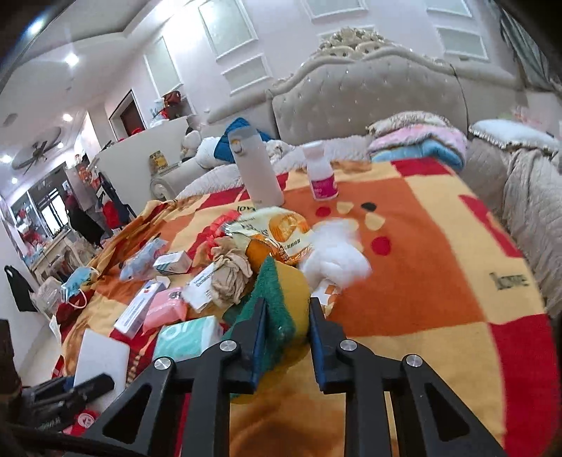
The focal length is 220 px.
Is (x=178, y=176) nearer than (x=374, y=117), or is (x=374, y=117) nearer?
(x=374, y=117)

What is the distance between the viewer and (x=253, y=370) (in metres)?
0.068

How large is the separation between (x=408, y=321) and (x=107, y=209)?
6.380ft

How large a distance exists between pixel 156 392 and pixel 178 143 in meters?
2.315

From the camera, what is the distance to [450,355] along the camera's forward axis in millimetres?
116

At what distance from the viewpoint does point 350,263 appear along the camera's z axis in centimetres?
18.9

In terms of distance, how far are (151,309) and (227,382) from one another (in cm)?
26.1

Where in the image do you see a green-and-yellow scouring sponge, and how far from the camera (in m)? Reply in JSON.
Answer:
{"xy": [281, 309], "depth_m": 0.105}

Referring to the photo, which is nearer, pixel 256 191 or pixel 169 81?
pixel 256 191

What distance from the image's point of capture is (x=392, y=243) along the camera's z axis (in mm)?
243

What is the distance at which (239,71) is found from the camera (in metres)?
1.482

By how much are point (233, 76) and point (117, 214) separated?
1.609m

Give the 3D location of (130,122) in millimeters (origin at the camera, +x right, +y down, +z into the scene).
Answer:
(-2426, -2033, 2358)

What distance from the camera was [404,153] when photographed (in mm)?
772

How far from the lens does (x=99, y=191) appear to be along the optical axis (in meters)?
1.242

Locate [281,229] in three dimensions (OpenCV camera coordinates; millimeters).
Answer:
(-1, -28, 298)

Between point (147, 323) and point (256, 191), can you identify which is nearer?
point (147, 323)

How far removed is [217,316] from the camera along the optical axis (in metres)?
0.247
